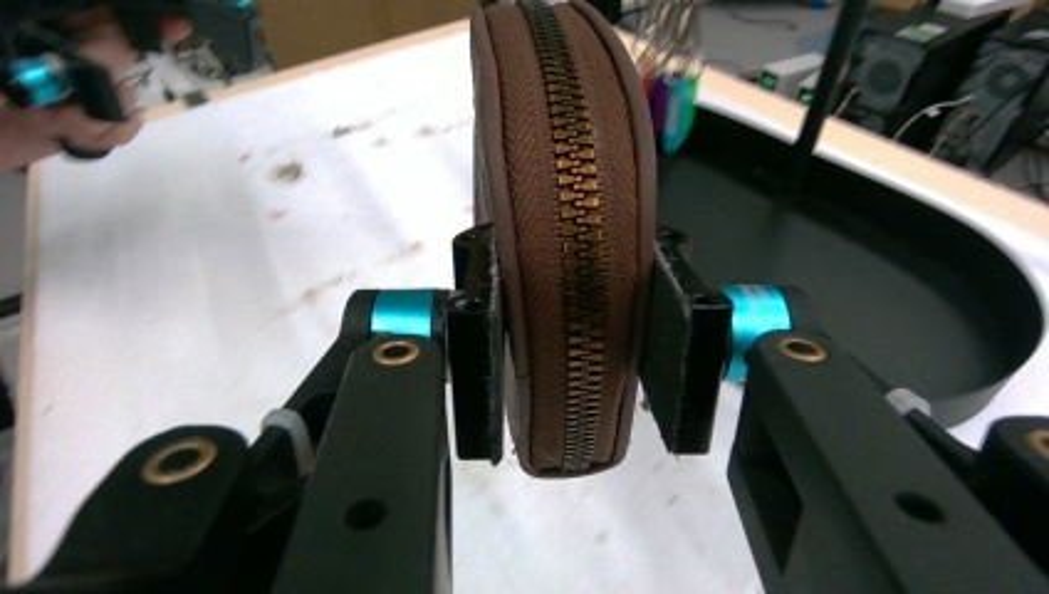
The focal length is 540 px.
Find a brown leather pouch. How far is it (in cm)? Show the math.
Pixel: (565, 144)
Endpoints: (496, 240), (652, 235)
Apparent size = √((652 - 496)² + (240 - 235)²) = 156 px
Actual size ≈ 2.7 cm
Distance = focal length × actual size / apparent size = 540 × 2.7 / 156 = 9.3 cm
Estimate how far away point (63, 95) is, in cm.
21.3
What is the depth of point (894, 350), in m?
0.257
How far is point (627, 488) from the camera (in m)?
0.218
